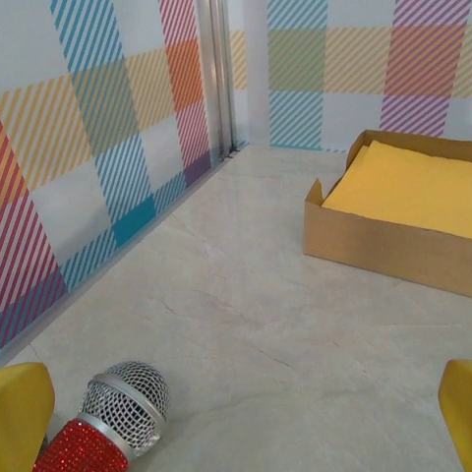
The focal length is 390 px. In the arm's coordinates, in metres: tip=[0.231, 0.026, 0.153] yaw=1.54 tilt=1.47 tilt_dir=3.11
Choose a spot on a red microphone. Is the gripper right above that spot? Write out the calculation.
Red microphone: at (105, 423)
Spot straight below the gripper: below the image
Gap right in the image: about -0.073 m
Gap up in the image: about 0.054 m
Image right, in the arm's axes = (cos(yaw), sin(yaw)) = (cos(1.54), sin(1.54)) = (0.031, 1.000)
Image up, in the arm's axes = (-sin(yaw), cos(yaw)) = (-1.000, 0.031)
Move = gap right * image right + gap up * image up = -0.073 * (0.031, 1.000) + 0.054 * (-1.000, 0.031) = (-0.056, -0.071) m
Target = tip + move = (0.231, 0.026) + (-0.056, -0.071) = (0.175, -0.045) m
Length of the move = sqrt((-0.056)^2 + (-0.071)^2) = 0.090 m
Lined up (within 0.02 m)? 0.090 >= 0.02, so no
